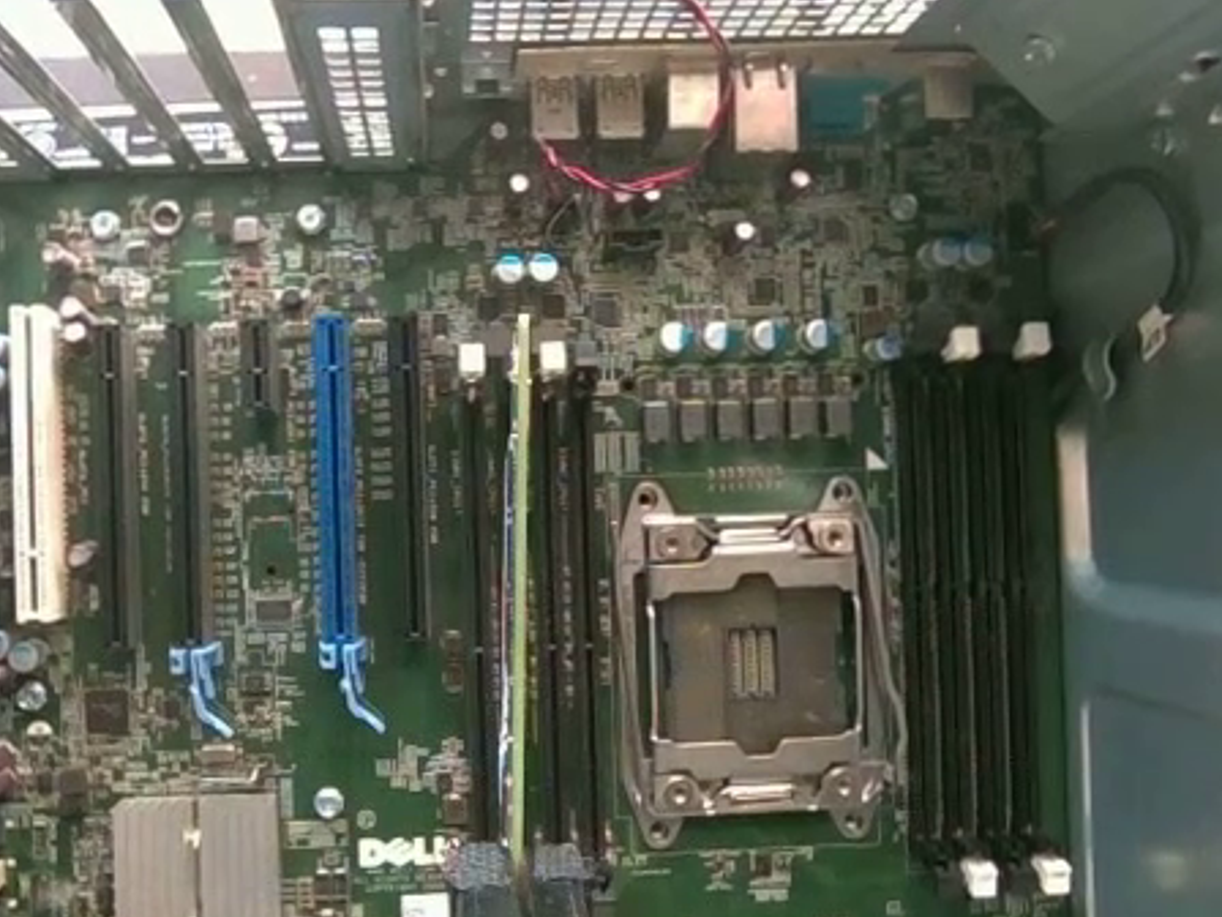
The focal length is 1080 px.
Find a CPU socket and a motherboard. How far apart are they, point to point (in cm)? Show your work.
CPU socket: pixel (756, 710), depth ~ 30.3 cm
Motherboard: pixel (339, 468), depth ~ 29.9 cm
Difference in the image plane ~ 13.6 cm
Depth difference = 30.3 - 29.9 = 0.4 cm
Straight-line distance = sqrt(difference in the image plane**2 + depth difference**2) = sqrt(13.6**2 + 0.4**2) = 13.6 cm
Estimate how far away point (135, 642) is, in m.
0.30
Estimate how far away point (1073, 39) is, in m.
0.23
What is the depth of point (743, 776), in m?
0.30
